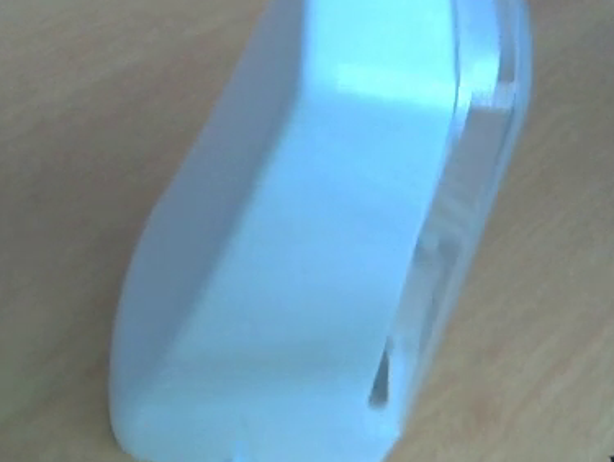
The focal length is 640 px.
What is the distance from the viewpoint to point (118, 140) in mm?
314

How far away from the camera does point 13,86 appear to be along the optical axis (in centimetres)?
31.7

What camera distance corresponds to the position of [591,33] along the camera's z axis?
0.421 metres

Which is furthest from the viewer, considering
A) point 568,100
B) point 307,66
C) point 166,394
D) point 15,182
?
point 568,100

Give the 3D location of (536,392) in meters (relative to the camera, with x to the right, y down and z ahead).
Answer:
(0.105, 0.074, 0.291)

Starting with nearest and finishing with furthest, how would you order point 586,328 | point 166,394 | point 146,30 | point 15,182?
point 166,394 < point 15,182 < point 586,328 < point 146,30

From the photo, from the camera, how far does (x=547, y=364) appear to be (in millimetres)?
299

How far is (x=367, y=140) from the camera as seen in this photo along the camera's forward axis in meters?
0.103

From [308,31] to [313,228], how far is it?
0.120ft

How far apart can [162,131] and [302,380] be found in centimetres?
18.9

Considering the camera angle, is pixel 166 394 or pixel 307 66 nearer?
pixel 307 66

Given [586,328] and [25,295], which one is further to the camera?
[586,328]

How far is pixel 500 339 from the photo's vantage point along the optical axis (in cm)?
30.0

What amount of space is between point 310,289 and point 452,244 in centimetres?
3.1

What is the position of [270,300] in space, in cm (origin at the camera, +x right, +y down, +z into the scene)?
(-0.8, 1.5, 13.9)

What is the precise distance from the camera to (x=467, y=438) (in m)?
0.274

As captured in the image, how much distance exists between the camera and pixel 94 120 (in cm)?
31.7

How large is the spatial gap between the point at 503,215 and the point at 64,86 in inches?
9.20

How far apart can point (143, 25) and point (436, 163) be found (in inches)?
11.32

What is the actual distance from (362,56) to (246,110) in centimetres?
3.1

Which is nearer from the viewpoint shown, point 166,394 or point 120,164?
point 166,394

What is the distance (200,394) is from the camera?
7.17 inches

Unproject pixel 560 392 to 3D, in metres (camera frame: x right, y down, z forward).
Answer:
(0.117, 0.075, 0.293)
